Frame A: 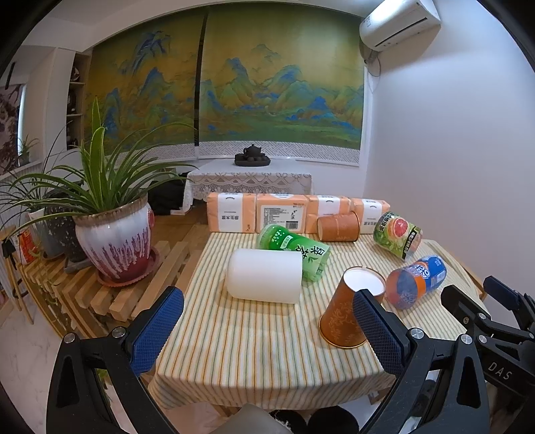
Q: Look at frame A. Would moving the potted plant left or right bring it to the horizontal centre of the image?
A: Right
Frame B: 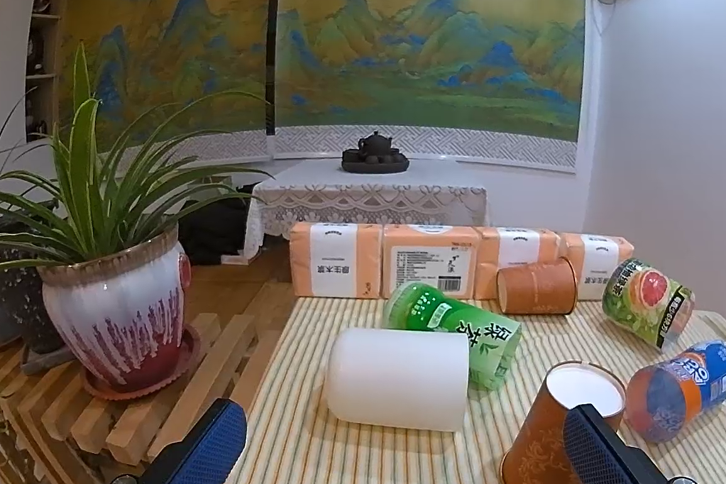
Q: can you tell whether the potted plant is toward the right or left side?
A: Left
